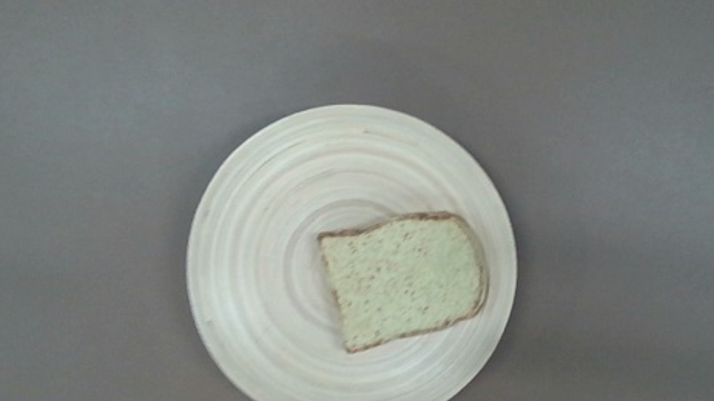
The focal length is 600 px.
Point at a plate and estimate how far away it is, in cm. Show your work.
Location: (332, 167)
Endpoints: (187, 268), (515, 268)
Size in pixels = 515 - 187 = 328 px
Actual size ≈ 30.8 cm
Depth = focal length × actual size / size in pixels = 600 × 30.8 / 328 = 56.3 cm
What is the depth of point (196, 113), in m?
0.562
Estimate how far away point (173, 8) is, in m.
0.541
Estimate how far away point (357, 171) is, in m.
0.560
